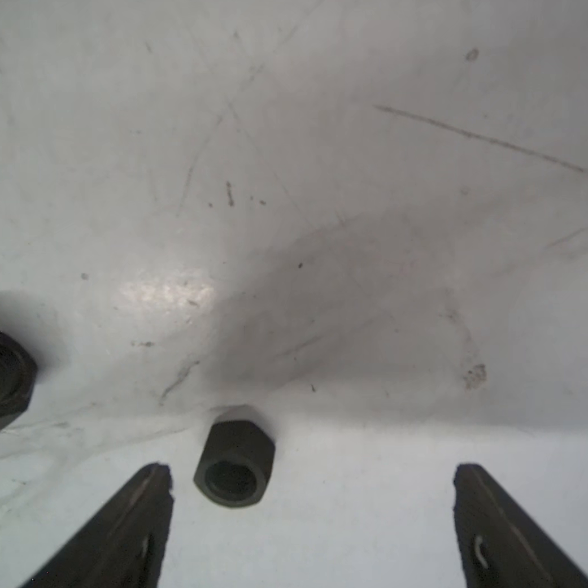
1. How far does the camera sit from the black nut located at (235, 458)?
10.4 cm
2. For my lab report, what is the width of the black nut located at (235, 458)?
2.0 cm
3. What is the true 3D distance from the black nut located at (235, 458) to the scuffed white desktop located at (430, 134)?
9.2 cm
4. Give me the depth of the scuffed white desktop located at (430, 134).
8.3 cm
